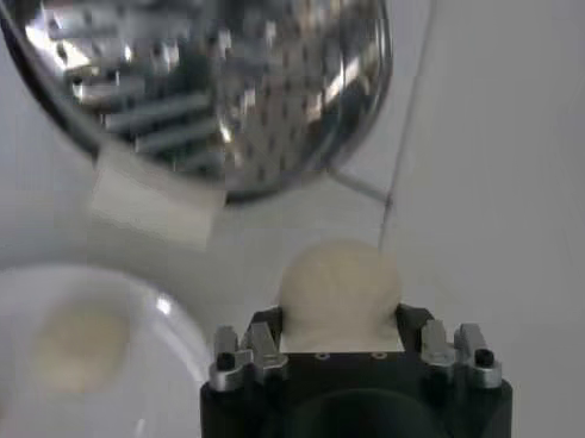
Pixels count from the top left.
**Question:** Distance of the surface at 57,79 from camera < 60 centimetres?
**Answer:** yes

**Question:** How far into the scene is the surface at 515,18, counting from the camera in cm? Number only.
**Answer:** 55.0

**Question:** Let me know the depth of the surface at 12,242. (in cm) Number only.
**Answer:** 39.9

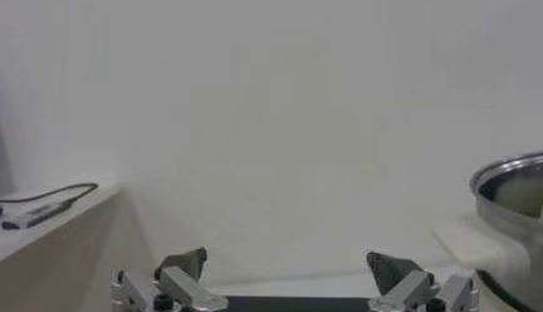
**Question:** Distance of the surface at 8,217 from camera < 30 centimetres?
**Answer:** no

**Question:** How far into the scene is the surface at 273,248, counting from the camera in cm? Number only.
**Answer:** 71.7

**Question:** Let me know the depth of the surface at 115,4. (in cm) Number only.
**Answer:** 68.6

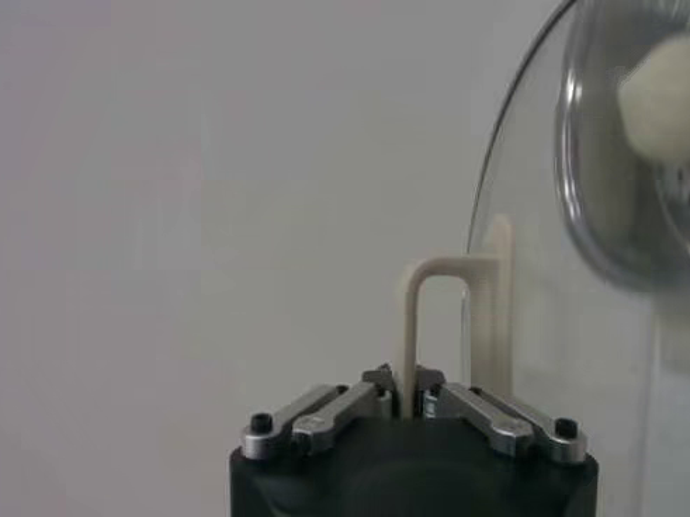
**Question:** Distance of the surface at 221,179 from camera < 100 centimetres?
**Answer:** yes

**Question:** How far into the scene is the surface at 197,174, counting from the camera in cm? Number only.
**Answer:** 57.8

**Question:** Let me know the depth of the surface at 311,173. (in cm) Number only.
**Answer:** 57.1

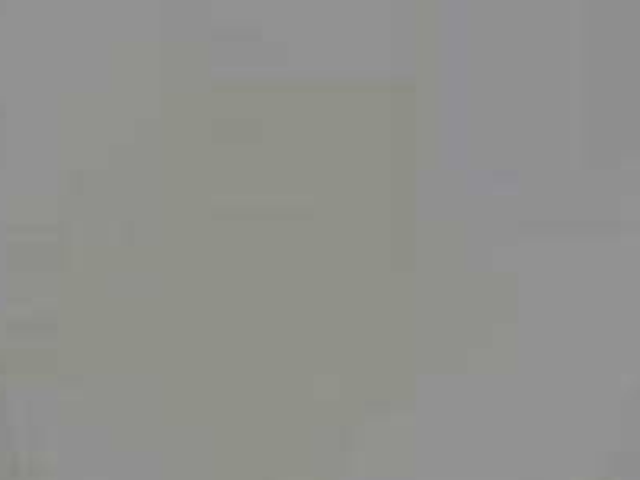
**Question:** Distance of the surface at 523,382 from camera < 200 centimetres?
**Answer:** yes

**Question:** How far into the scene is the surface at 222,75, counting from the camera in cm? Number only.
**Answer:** 67.7

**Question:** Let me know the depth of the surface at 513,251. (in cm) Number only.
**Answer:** 68.5

